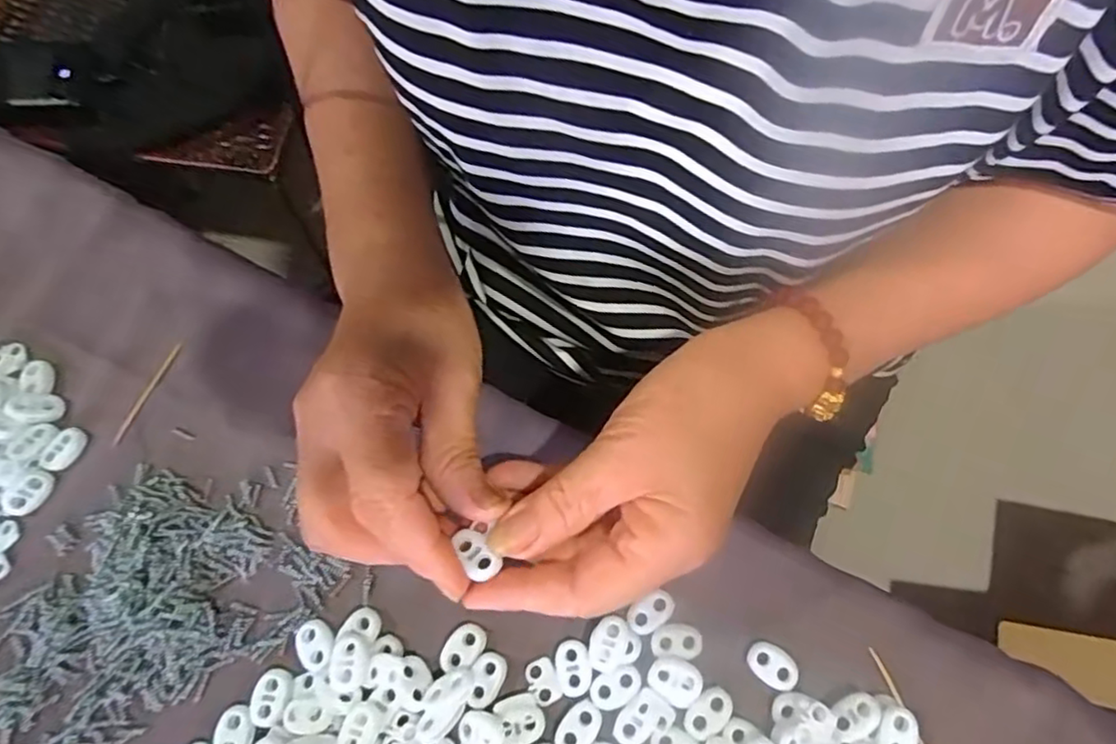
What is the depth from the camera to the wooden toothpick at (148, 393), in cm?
33.0
